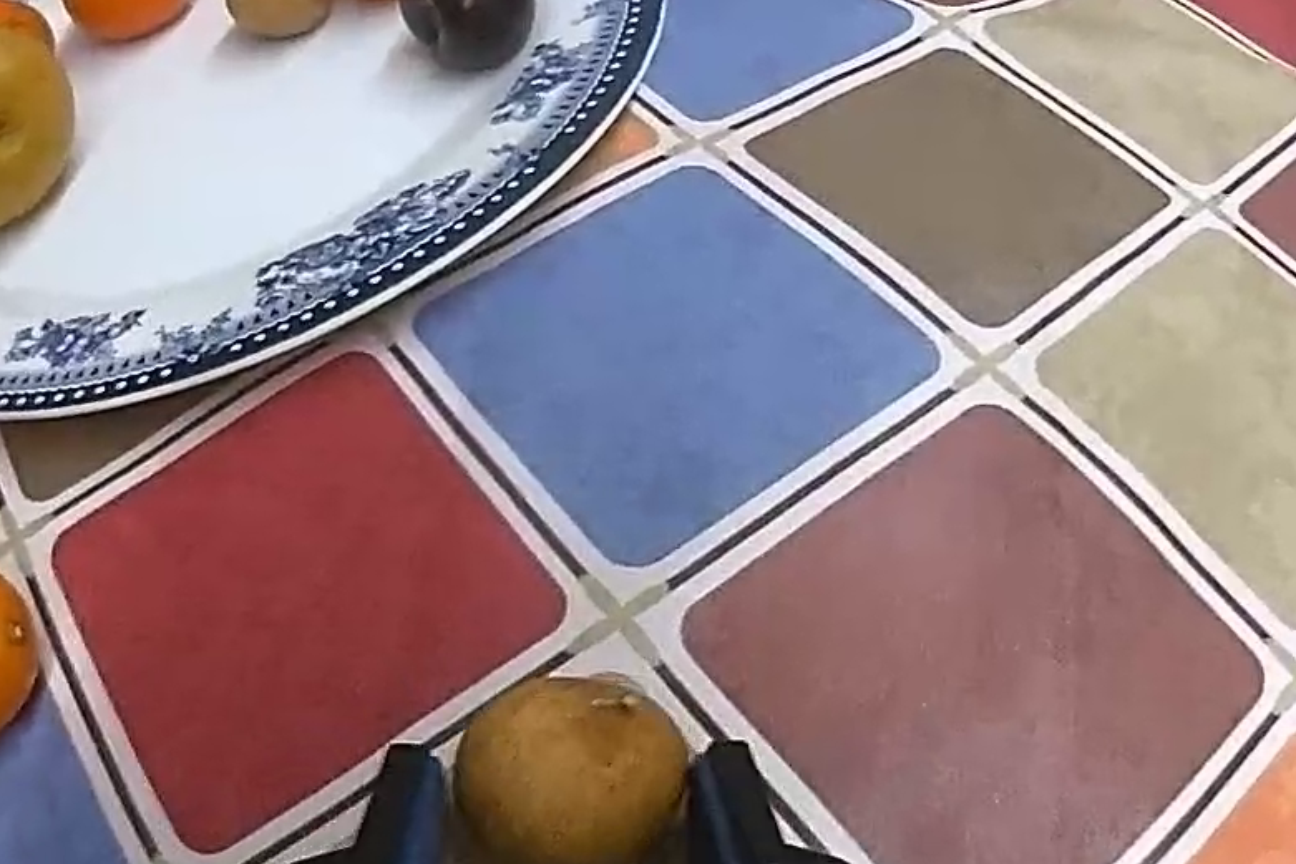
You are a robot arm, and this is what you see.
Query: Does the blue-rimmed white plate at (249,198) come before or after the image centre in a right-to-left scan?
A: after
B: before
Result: A
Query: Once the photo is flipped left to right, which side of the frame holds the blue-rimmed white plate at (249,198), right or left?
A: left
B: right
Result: B
